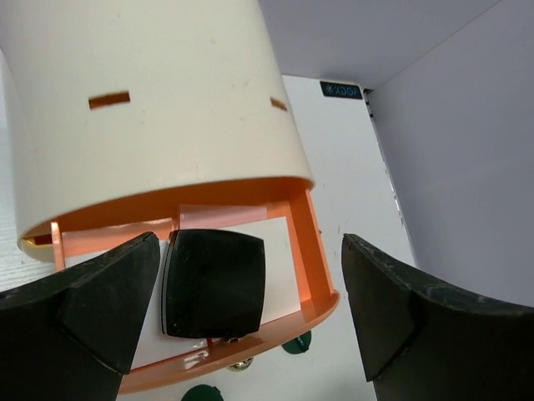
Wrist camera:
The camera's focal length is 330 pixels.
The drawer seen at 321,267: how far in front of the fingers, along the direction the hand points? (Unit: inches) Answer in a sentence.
Counting only the direction the gripper points, the drawer seen at 321,267 is ahead of the jaw tips by 2.0 inches.
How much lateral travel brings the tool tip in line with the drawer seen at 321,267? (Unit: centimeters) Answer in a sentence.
The lateral move that lines the hand up with the drawer seen at 321,267 is 5.6 centimeters right.
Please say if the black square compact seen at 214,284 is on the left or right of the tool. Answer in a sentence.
From the hand's current position, the black square compact seen at 214,284 is to the left.
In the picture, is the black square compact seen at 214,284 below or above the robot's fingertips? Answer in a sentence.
In the picture, the black square compact seen at 214,284 is below the robot's fingertips.
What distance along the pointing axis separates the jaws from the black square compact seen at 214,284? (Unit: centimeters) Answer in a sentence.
The fingertips would draw even with the black square compact seen at 214,284 after a forward move of 0.8 centimeters.
